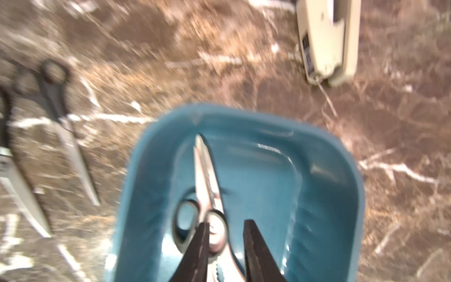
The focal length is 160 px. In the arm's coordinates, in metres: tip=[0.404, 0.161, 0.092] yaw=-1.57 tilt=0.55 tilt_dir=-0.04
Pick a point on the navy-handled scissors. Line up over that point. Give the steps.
Navy-handled scissors: pixel (49, 97)
Where the gripper would land: (226, 199)
Offset right in the image: about -0.189 m
Offset up in the image: about 0.099 m
Image right, in the arm's axes = (cos(yaw), sin(yaw)) = (cos(-1.57), sin(-1.57)) = (0.001, -1.000)
Image up, in the arm's axes = (-sin(yaw), cos(yaw)) = (1.000, 0.001)
Move = offset right * image right + offset up * image up = -0.189 * (0.001, -1.000) + 0.099 * (1.000, 0.001) = (0.099, 0.189) m
Target = tip + move = (0.404, 0.161) + (0.099, 0.189) = (0.503, 0.350) m
Length of the move = sqrt(0.099^2 + 0.189^2) = 0.213 m
Lined up already (within 0.02 m)? 0.213 >= 0.02, so no
